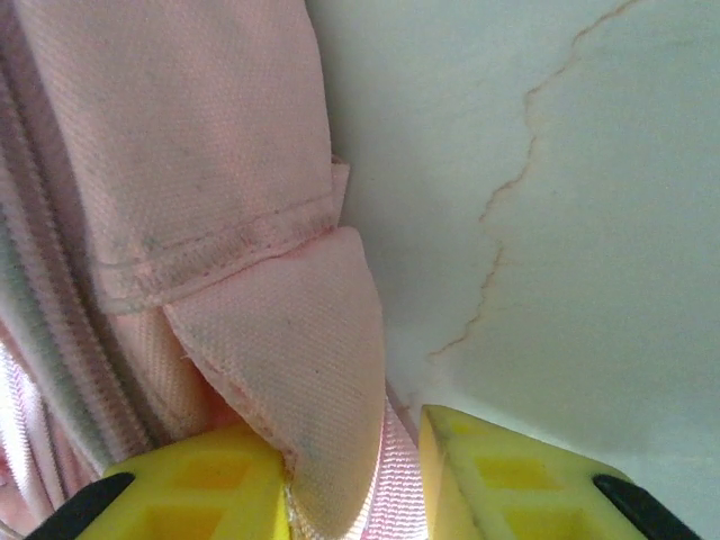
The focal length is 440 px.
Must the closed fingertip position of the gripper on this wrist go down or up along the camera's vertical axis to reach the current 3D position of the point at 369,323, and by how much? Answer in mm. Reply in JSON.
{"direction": "up", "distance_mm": 24}

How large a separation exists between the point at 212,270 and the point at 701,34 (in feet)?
0.251

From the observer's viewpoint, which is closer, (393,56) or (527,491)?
(527,491)

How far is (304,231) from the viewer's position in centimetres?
7.7

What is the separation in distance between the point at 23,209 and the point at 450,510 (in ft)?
0.250

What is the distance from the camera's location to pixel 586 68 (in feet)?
0.224

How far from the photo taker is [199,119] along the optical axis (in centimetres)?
6.4

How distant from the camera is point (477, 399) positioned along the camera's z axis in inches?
3.83

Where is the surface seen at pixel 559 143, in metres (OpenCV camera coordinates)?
(0.034, -0.021, 0.073)

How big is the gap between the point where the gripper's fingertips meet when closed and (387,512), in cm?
2.4

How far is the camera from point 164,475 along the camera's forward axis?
64 mm

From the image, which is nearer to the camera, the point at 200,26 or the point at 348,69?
the point at 200,26

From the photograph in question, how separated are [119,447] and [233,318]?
0.030m

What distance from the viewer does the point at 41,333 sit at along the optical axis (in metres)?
0.064

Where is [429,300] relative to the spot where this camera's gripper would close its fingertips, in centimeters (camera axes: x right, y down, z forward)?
(1.4, -2.7, 0.1)

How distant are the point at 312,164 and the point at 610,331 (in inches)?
2.42

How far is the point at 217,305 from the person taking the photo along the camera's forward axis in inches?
2.51

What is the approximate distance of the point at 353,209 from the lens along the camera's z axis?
9.7cm

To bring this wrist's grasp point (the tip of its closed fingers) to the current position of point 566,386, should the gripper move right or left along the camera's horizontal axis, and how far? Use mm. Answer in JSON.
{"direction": "right", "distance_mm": 40}

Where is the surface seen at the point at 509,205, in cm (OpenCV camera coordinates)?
(2.8, -1.2, 8.1)

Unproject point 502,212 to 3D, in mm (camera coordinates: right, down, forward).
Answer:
(27, -11, 82)

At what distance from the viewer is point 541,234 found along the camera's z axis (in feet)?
0.261

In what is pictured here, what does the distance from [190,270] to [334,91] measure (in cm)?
4.9
